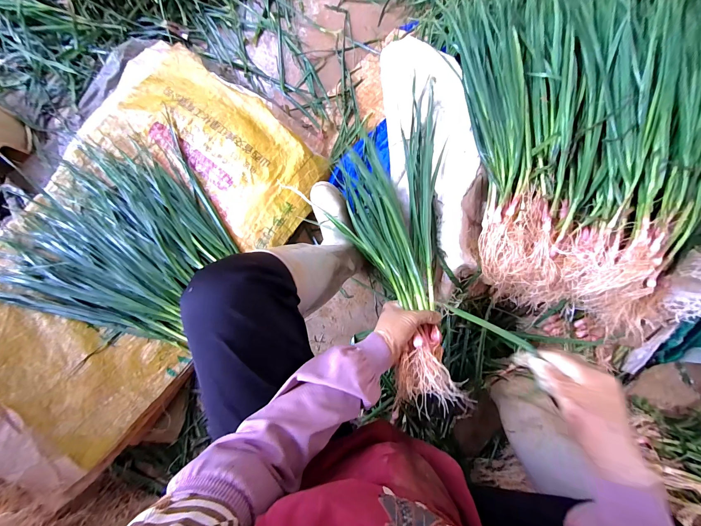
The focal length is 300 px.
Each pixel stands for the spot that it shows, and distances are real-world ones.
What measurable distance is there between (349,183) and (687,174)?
1.937ft

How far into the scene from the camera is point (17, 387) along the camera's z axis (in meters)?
0.612

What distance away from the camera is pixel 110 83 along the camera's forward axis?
31.18 inches

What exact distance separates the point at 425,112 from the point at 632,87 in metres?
0.330

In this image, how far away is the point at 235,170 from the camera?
28.41 inches

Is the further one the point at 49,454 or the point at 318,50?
the point at 318,50

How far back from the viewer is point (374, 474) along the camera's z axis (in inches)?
13.53

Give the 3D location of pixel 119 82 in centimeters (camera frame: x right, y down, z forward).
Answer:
(-60.9, -47.6, 77.8)

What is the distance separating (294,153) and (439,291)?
0.485 m

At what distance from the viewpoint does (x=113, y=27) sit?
84.6cm

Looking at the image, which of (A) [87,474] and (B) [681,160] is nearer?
(B) [681,160]

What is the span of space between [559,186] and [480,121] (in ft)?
0.612

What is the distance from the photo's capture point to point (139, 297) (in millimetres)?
658

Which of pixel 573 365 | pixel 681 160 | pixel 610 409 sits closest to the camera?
pixel 610 409

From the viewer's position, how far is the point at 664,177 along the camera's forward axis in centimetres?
45.6

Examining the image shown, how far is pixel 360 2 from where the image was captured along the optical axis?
0.900 metres

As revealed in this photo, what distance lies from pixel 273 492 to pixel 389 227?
1.350ft

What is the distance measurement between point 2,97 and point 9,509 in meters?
1.017

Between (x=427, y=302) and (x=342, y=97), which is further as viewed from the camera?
(x=342, y=97)

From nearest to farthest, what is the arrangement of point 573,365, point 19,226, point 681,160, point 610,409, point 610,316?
point 610,409 < point 573,365 < point 681,160 < point 610,316 < point 19,226

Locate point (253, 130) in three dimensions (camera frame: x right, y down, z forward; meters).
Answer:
(-0.241, -0.330, 0.736)

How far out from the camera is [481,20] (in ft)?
1.946

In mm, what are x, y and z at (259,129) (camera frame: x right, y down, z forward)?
(-226, -333, 738)
